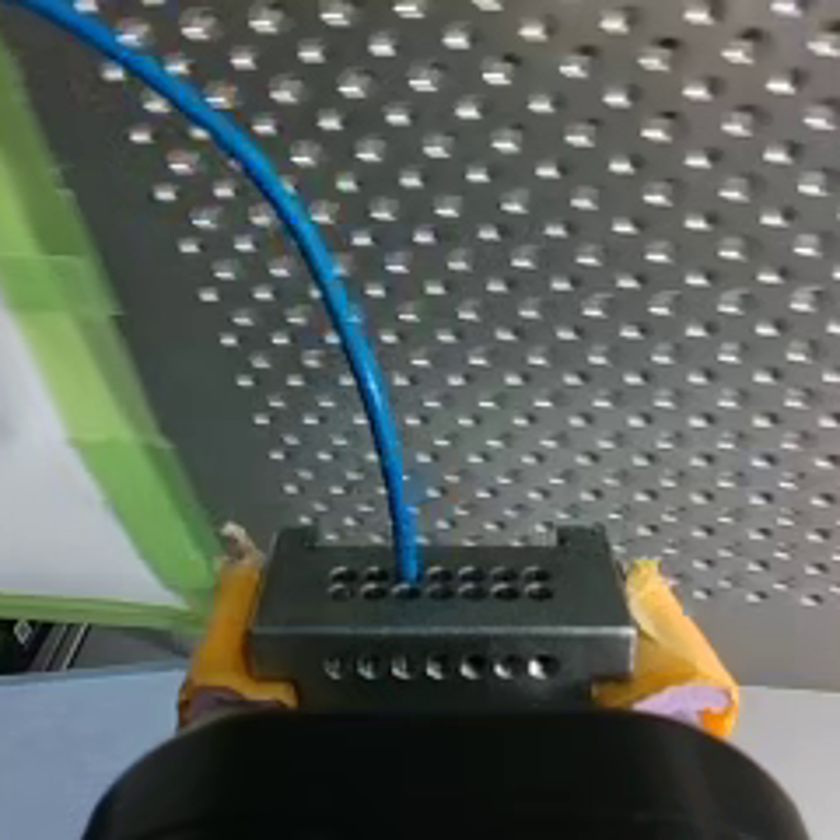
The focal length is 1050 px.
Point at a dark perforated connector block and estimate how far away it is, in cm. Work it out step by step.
Location: (491, 638)
Edges: (253, 619), (628, 619)
Apparent size = 628 - 253 = 375 px
Actual size ≈ 4.0 cm
Distance from the camera = focal length × actual size / apparent size = 1050 × 4.0 / 375 = 11.2 cm
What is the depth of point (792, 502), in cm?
37.4
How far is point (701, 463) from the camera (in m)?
0.371
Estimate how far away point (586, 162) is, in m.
0.291
